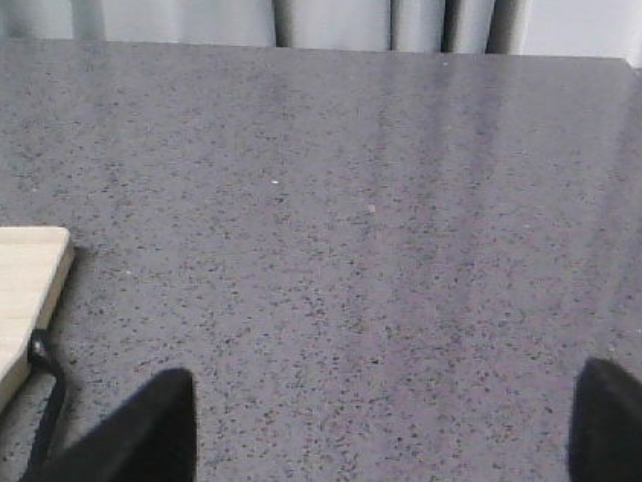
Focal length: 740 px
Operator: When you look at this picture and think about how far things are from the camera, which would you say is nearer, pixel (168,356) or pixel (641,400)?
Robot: pixel (641,400)
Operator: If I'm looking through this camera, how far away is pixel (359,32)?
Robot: 71.6 centimetres
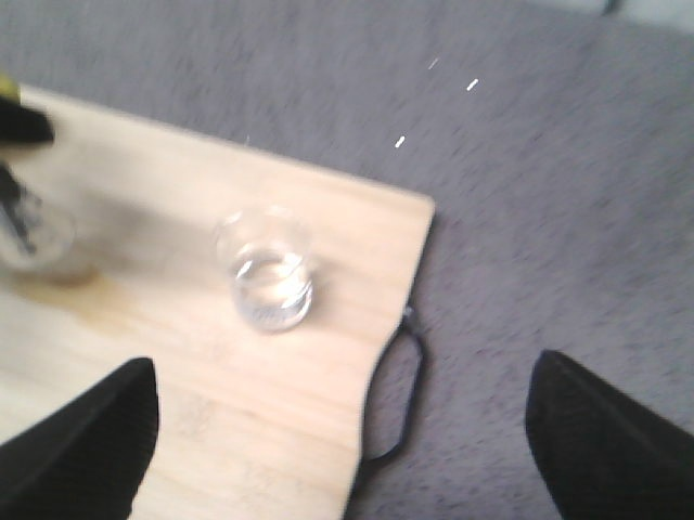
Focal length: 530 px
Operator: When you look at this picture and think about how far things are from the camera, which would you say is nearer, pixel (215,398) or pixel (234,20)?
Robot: pixel (215,398)
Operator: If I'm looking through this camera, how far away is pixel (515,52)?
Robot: 49.0 centimetres
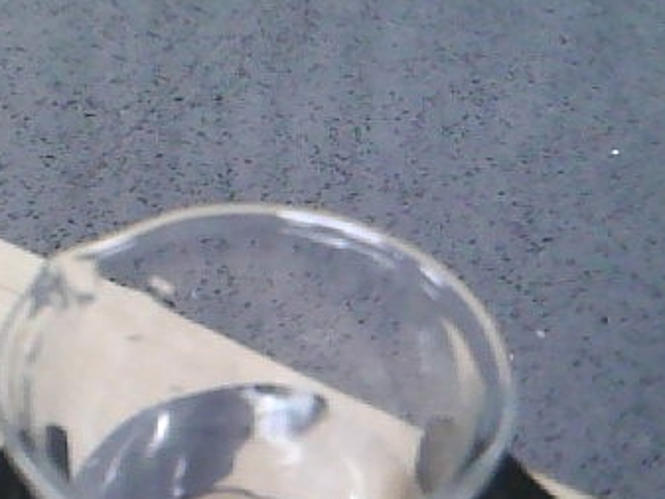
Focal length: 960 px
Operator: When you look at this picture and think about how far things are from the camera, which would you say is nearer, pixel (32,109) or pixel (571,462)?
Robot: pixel (571,462)
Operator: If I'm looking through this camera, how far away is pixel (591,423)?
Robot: 31.1 centimetres
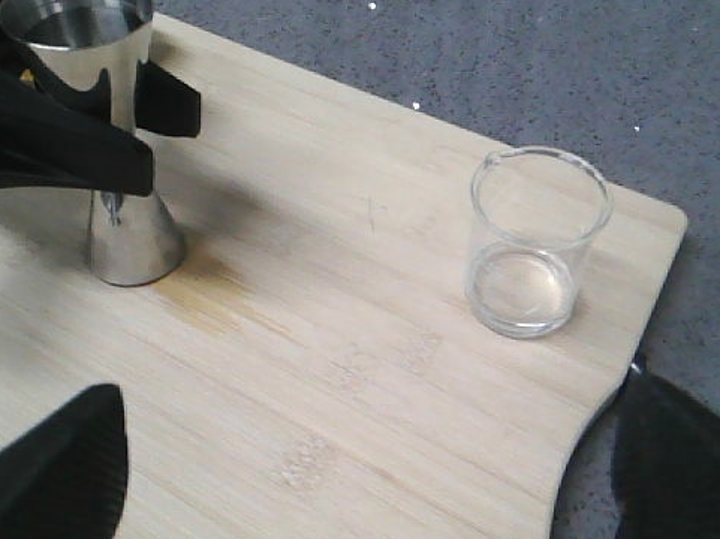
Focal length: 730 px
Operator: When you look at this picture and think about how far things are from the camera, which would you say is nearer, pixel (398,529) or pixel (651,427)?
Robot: pixel (651,427)
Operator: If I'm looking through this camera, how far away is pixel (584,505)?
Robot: 26.5 centimetres
